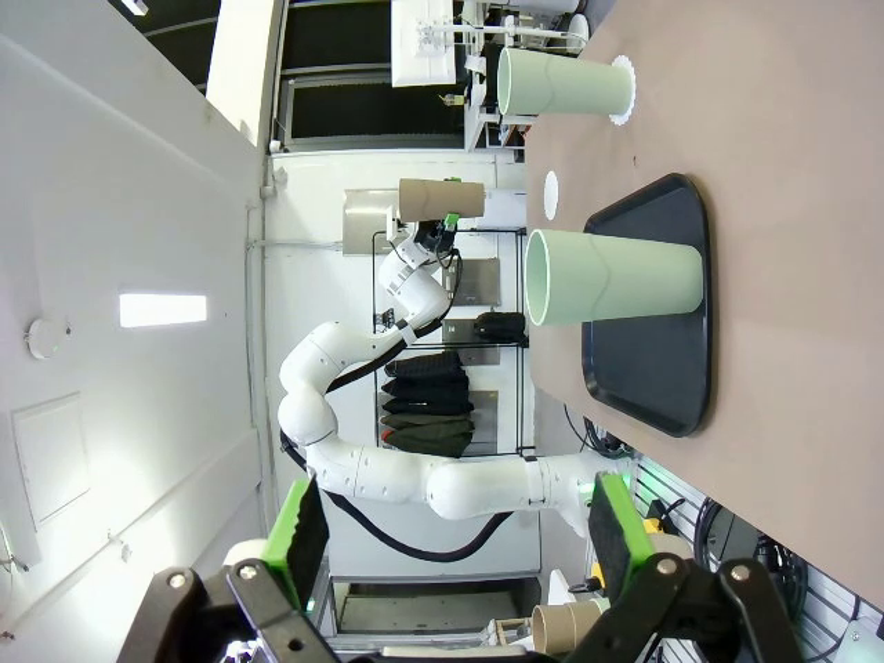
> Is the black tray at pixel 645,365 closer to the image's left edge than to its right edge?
no
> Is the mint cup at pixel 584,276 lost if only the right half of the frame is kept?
no
